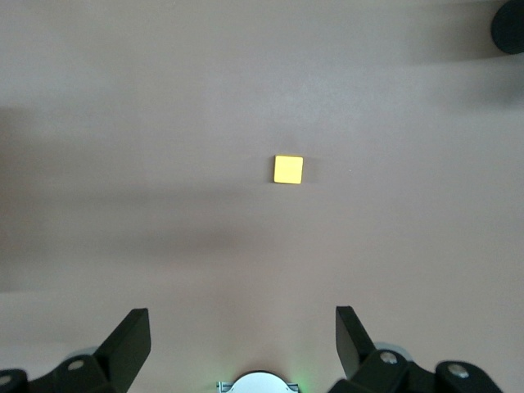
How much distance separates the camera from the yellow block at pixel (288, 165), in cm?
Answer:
approximately 59.1 cm
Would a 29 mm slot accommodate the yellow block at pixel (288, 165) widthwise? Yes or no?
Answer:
no
